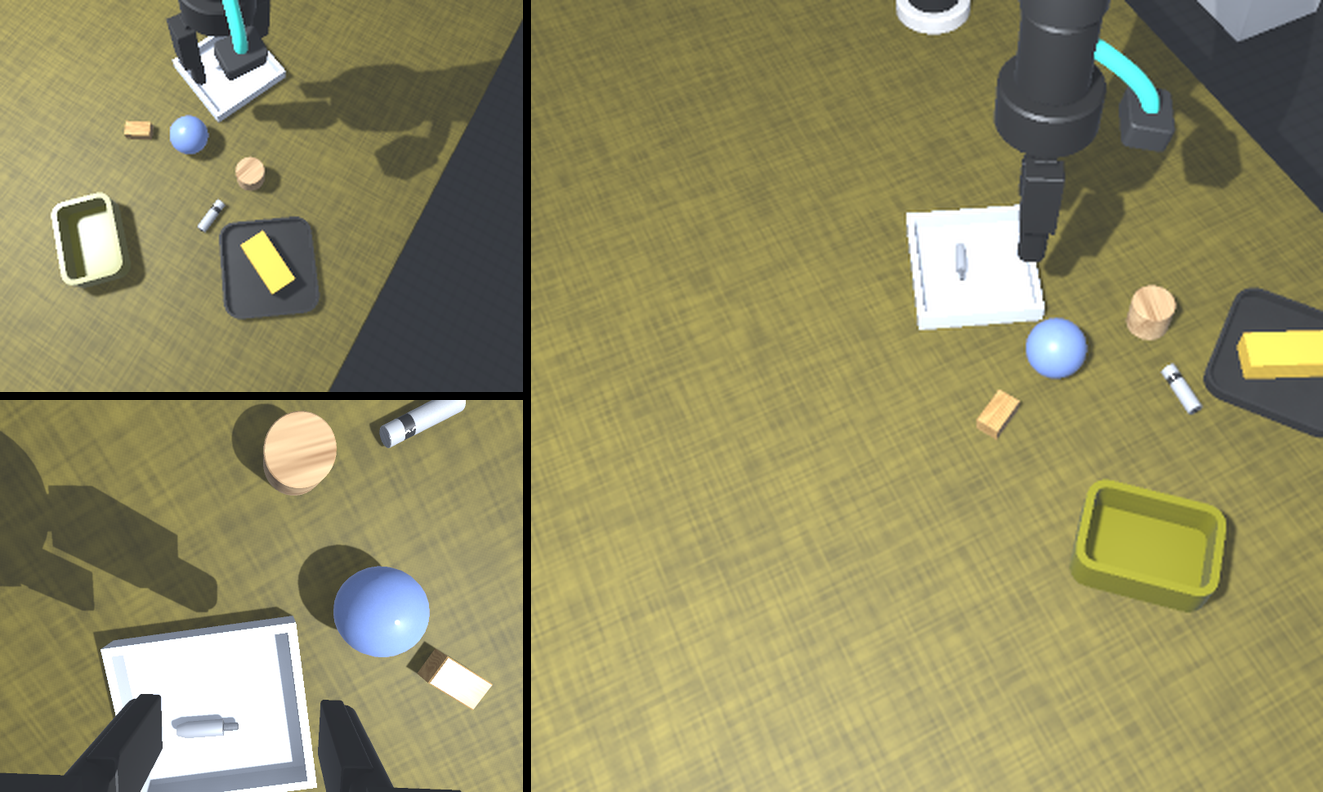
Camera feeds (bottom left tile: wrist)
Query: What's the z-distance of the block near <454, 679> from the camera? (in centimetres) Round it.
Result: 23 centimetres.
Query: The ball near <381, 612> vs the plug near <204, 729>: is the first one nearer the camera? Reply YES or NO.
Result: YES.
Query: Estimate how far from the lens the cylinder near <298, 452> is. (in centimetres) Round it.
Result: 19 centimetres.
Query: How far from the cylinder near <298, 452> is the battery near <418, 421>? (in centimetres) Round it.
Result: 8 centimetres.
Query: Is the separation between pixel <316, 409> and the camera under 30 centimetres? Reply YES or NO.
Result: YES.
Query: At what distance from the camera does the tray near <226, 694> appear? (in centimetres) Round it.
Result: 25 centimetres.
